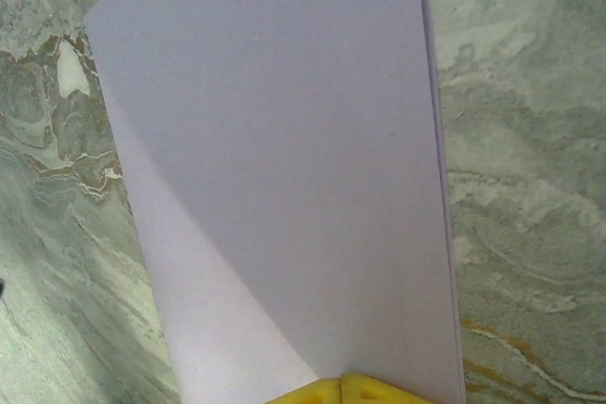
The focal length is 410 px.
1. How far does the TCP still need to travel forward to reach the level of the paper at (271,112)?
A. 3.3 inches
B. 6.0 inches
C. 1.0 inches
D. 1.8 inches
C
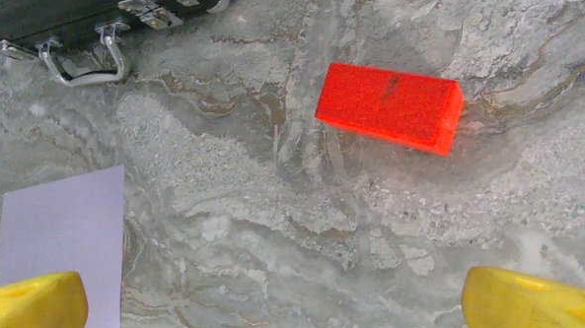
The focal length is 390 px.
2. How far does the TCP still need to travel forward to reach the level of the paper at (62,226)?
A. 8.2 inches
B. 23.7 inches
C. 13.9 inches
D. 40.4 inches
A
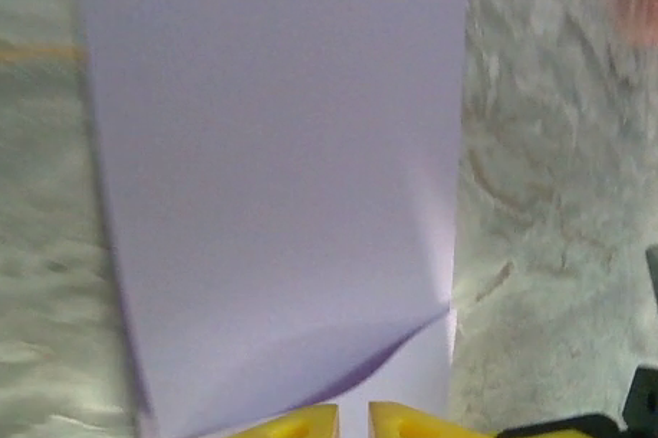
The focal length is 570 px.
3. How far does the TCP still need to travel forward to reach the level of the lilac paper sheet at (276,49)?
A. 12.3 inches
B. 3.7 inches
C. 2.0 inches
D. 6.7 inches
C
